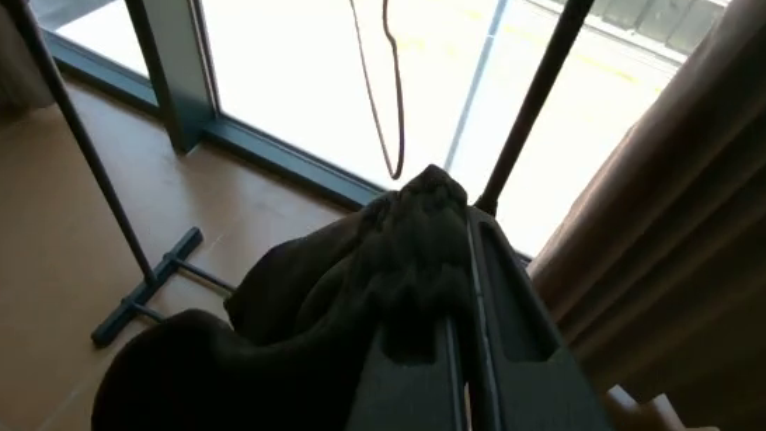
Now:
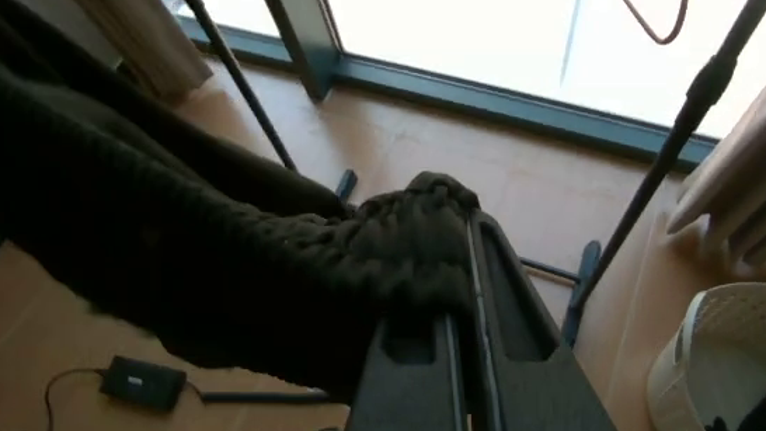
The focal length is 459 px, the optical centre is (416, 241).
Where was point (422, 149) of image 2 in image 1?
[281, 222]
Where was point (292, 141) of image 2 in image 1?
[141, 185]
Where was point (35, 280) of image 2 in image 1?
out of view
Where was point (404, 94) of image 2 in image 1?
[274, 167]
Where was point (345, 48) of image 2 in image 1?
[223, 109]
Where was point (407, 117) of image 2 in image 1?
[272, 189]
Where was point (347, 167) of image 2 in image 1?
[194, 224]
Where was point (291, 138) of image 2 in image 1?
[141, 182]
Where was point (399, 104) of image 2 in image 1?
[266, 175]
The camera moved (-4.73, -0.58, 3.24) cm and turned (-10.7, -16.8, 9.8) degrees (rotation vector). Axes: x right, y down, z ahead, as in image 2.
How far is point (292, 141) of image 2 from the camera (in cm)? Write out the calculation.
Match in image 1: (141, 185)
Lens distortion: small
Without the rotation = (141, 185) rotated by (10.7, 16.8, -9.8) degrees = (283, 140)
Shift in x = 283 − 292 = -9 px, too small to triangulate
Depth ≈ 165.3 cm
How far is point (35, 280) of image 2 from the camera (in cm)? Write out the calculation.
Match in image 1: out of view, so can't triangulate
Depth ≈ 149.7 cm
